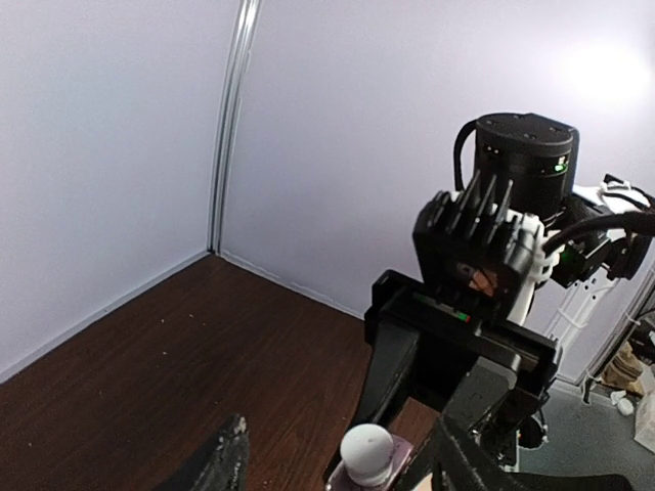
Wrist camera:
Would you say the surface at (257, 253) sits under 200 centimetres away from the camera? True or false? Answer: True
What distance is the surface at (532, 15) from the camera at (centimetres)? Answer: 46
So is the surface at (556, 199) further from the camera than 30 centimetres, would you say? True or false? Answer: False
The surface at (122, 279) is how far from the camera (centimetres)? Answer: 62
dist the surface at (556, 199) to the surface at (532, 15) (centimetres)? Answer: 56
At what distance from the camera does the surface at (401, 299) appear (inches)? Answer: 6
